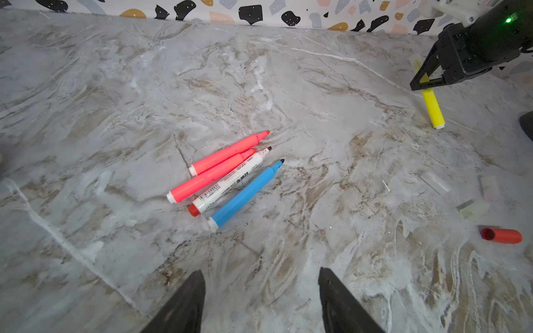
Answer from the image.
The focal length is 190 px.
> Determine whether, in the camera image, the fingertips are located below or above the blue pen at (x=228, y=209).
Below.
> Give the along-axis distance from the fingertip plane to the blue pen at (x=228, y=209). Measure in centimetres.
10.6 centimetres.
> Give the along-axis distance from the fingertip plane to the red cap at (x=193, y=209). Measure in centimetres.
10.1 centimetres.
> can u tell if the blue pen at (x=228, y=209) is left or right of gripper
Left.
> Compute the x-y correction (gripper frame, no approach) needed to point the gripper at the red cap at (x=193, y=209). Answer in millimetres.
Left by 76 millimetres and down by 37 millimetres.
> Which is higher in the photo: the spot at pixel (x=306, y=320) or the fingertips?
The fingertips.
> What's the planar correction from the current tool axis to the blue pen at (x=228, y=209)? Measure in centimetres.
Left by 3.9 centimetres and down by 4.0 centimetres.
